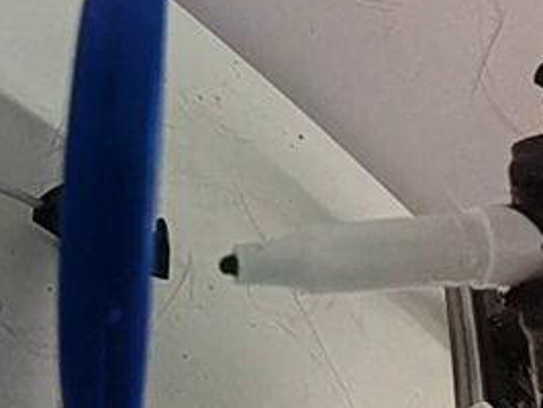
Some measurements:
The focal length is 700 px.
### Is the marker seen at (374, 253) or is point (211, 325) the farther one from the camera?
point (211, 325)

### Please estimate how far the marker seen at (374, 253) lies from point (50, 154).
321 mm

### If I'm looking through this camera, how far away is point (362, 321)?
496 mm

### Find the distance between point (299, 23) and the camera.
709 mm

### Point (170, 72) is how far from the camera?
551 mm

